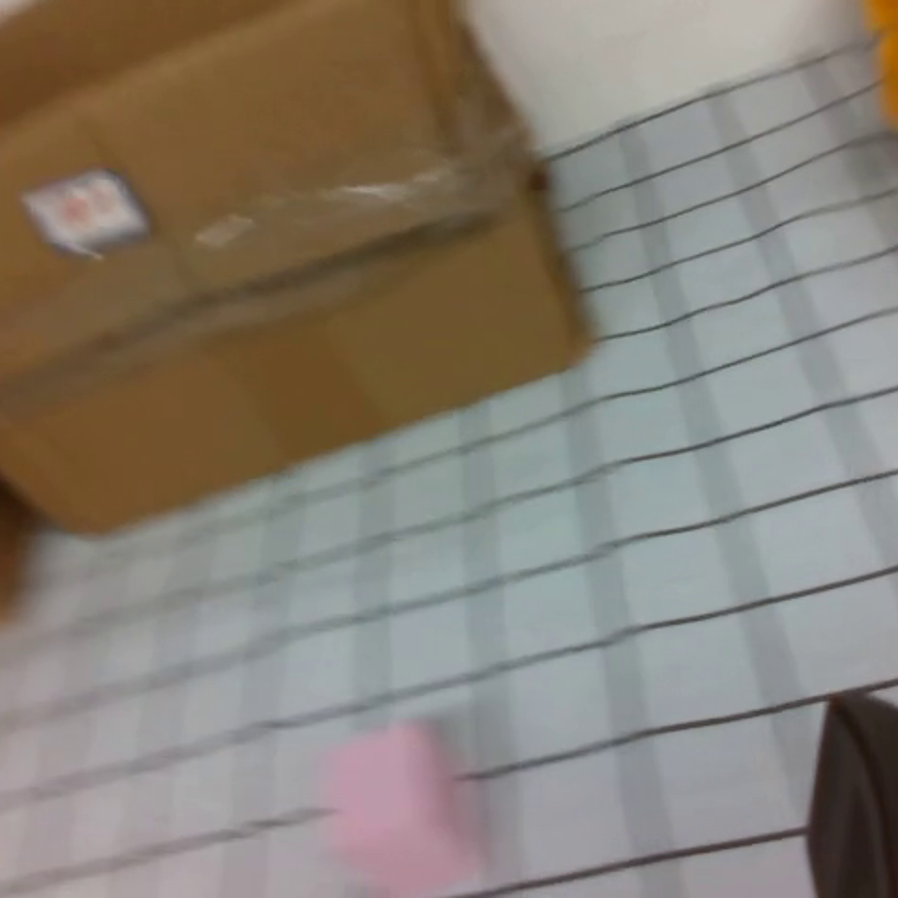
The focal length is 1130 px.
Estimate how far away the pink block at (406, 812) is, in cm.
36.5
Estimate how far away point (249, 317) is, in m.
0.461
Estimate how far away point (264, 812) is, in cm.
41.0
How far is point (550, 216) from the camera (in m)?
0.503
